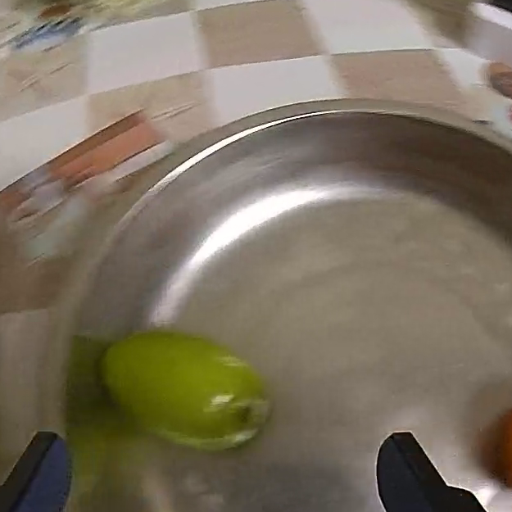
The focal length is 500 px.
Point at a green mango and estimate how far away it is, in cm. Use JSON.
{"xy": [183, 387], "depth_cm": 16.1}
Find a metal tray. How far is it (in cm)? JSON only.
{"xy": [393, 260], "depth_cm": 19.9}
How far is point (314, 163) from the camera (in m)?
0.203
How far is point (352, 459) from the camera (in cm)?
17.4
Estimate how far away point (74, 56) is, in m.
0.271
